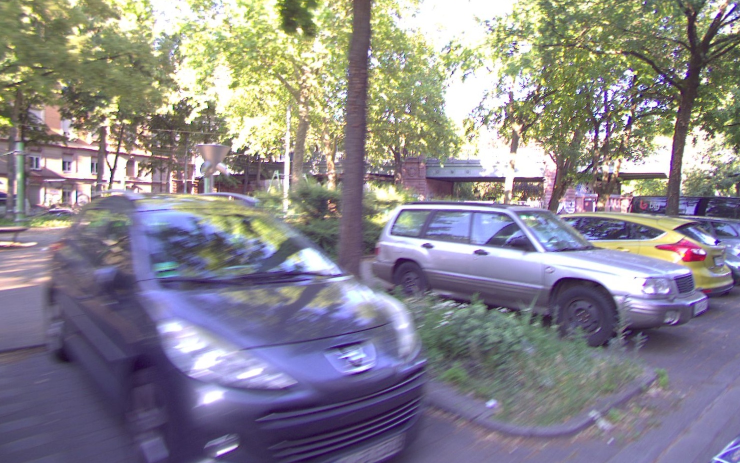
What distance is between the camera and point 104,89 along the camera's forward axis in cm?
1216

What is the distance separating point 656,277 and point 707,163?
45.0 m

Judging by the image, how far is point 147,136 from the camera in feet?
141

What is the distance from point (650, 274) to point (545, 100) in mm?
18138

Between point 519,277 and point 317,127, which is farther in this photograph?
point 317,127

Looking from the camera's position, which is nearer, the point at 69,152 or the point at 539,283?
the point at 539,283

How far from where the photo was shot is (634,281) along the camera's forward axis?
553cm

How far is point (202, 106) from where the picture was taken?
133 feet

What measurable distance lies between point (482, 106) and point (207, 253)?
18579 millimetres

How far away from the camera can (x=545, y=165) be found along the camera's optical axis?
2084 inches

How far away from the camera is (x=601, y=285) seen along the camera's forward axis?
5800 mm

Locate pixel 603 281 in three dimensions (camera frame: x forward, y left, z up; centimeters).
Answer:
(595, -265, -54)

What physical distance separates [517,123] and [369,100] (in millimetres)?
17461

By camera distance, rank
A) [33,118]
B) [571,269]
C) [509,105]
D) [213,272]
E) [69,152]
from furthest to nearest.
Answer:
[69,152], [33,118], [509,105], [571,269], [213,272]

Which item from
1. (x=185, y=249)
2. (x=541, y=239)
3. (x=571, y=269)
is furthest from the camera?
(x=541, y=239)

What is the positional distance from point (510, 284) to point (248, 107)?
111 feet

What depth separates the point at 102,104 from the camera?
3108 cm

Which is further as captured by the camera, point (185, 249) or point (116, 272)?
point (185, 249)

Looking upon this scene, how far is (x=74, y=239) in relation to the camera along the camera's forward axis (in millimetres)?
4248

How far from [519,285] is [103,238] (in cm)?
478

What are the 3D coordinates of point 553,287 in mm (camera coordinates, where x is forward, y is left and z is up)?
(6052, -2137, -621)

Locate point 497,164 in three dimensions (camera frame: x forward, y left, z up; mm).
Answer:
(53711, -13458, 6899)

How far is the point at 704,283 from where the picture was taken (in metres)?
6.24
